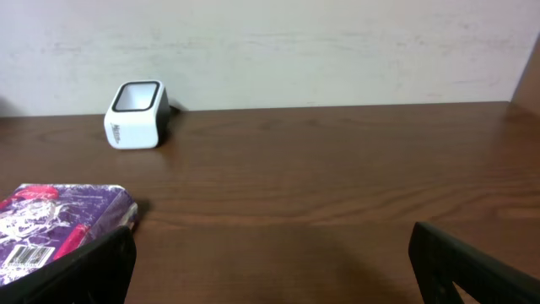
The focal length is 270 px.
Input: If the gripper closed right now aiming at the barcode at pixel (x=29, y=257), on which side of the barcode at pixel (x=29, y=257), from the camera's view, would the gripper close, right or left?
Output: right
Input: To drag the barcode at pixel (x=29, y=257) toward the middle of the image, which side of it do you hold, left or right?
Output: right
Input: From the camera's view, if a tape measure were pulled out from the gripper to reach the purple packet at pixel (x=56, y=216), which way would it extend, right or left?
Output: left
